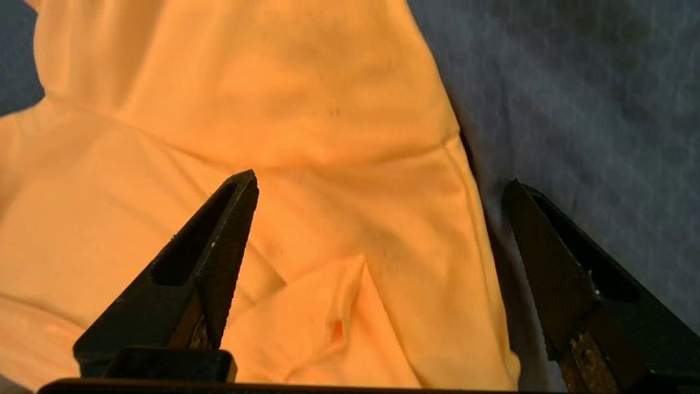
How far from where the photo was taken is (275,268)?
15.9 centimetres

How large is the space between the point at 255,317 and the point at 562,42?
0.540ft

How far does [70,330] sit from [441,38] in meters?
0.295

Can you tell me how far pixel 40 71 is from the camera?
0.541 feet

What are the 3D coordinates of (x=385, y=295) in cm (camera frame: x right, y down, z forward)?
(1.3, 4.0, 14.3)

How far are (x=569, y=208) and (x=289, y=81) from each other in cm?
10.5

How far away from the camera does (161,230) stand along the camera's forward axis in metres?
0.181

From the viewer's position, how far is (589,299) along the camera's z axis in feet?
0.247

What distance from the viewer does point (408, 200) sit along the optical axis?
127 millimetres

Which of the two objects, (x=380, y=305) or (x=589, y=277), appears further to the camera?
(x=380, y=305)

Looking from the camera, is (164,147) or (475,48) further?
(164,147)

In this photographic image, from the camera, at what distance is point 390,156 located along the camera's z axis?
0.396 ft

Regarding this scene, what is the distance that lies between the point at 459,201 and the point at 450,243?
0.053 ft

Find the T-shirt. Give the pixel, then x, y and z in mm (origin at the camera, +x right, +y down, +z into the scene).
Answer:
(328, 218), at (-9, 9, 143)

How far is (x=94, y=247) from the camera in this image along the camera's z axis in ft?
0.676

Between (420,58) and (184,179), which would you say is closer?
(420,58)

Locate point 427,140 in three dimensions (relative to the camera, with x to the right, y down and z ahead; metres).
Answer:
(0.025, -0.018, 0.116)

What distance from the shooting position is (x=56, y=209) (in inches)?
8.23
